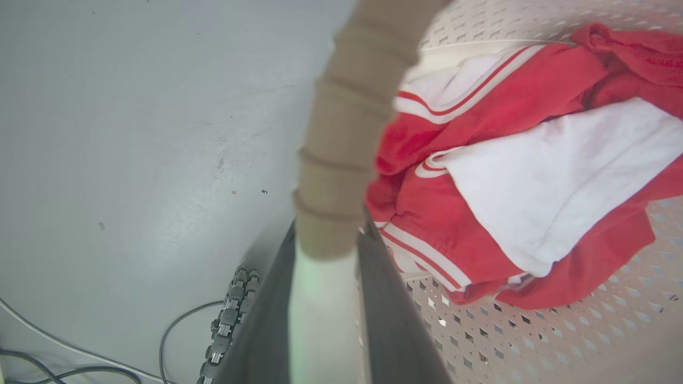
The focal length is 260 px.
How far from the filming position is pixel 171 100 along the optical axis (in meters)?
0.420

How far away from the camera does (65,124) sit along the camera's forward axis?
405mm

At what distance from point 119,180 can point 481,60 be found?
0.544 metres

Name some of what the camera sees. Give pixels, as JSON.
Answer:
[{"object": "grey roller wheel", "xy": [229, 315]}]

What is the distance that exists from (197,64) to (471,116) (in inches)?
16.67

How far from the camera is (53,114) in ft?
1.307

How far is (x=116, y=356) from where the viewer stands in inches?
20.03

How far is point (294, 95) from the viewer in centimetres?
43.8

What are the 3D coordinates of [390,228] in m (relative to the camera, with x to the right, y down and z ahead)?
(0.038, 0.035, 0.201)

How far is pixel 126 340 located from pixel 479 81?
73.2 centimetres

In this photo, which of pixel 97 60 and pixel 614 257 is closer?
pixel 614 257

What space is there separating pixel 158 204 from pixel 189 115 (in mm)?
162

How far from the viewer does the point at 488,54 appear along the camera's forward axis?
186mm

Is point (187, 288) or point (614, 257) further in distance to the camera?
point (187, 288)

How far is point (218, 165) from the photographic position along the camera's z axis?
43.9 cm

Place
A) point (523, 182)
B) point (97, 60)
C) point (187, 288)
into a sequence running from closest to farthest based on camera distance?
point (523, 182)
point (97, 60)
point (187, 288)

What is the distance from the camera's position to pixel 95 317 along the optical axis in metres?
0.480

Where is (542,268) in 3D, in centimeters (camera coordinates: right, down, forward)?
(15.7, 6.7, 19.8)
